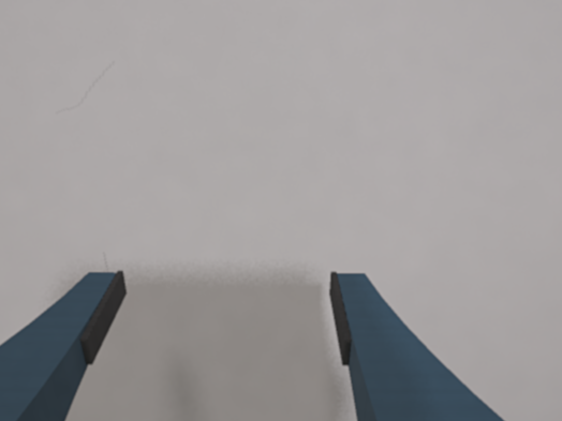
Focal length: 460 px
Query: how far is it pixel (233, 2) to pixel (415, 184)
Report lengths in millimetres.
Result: 67
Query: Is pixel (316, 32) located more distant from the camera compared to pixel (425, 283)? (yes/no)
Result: No.
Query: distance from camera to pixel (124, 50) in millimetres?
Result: 113
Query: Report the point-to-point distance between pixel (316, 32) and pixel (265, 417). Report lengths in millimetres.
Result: 127
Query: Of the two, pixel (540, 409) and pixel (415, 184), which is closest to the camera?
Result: pixel (415, 184)
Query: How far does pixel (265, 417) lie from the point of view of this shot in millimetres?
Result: 162
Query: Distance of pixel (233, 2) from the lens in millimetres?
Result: 109
